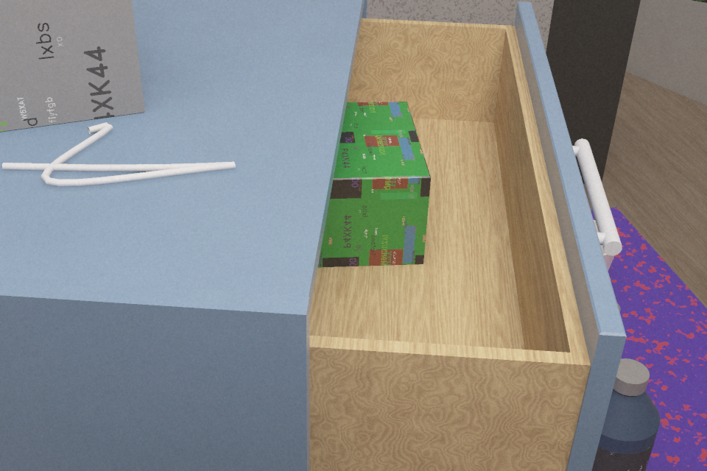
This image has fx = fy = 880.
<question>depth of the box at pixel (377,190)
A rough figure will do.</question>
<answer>Approx. 58 cm</answer>
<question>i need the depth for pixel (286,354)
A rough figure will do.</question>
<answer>Approx. 38 cm</answer>
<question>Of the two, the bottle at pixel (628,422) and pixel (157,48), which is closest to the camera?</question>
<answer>Pixel (157,48)</answer>
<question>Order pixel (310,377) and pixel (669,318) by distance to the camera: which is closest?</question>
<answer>Pixel (310,377)</answer>
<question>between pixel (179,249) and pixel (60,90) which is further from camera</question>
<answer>Pixel (60,90)</answer>
